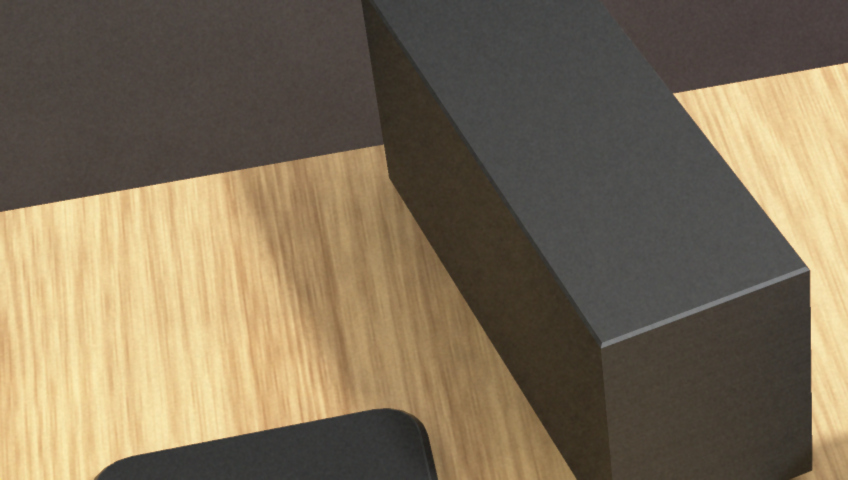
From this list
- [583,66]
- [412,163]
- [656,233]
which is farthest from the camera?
[412,163]

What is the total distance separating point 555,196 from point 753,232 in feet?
0.139

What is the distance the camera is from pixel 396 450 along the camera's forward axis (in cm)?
57.6

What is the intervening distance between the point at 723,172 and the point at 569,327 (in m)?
0.048

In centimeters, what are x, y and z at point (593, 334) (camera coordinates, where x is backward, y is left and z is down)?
(-52.2, -3.3, 1.9)

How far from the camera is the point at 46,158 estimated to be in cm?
86.6

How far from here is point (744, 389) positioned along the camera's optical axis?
0.544 metres

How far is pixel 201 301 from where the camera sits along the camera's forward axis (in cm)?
62.9

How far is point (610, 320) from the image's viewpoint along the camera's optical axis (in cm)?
52.3

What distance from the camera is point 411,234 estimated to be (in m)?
0.638

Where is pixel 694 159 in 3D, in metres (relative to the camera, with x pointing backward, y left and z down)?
(-0.555, -0.056, -0.017)

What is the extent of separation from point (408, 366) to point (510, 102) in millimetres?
70

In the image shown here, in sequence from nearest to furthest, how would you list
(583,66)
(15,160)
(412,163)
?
(583,66), (412,163), (15,160)

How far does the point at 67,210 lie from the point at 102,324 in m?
0.043

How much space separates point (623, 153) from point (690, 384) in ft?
0.176

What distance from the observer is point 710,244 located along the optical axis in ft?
1.758

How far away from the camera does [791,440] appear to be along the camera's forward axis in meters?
0.560

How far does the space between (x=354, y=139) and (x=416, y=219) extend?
24.3 centimetres

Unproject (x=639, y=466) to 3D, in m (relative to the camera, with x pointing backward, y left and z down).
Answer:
(-0.546, -0.044, 0.046)

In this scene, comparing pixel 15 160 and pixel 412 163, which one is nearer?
pixel 412 163

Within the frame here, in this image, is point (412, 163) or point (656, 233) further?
point (412, 163)

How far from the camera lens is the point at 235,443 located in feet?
1.913

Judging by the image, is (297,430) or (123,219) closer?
(297,430)
